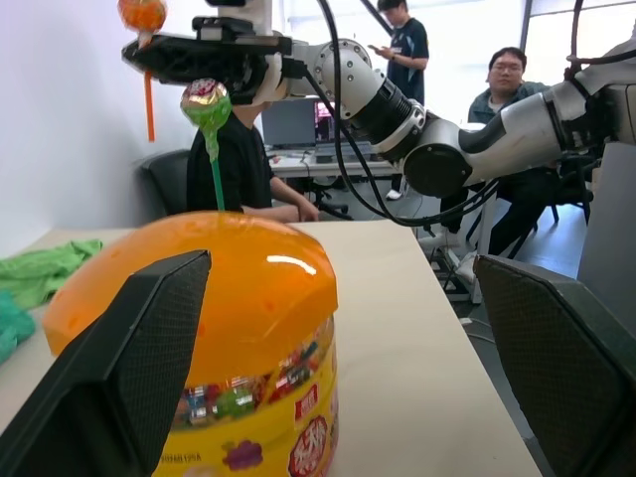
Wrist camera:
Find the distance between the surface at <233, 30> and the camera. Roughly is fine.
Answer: 12 inches.
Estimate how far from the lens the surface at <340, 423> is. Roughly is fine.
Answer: 13 inches.
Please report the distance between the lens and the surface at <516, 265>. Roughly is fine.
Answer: 4 inches.
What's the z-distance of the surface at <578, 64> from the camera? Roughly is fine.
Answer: 13 inches.
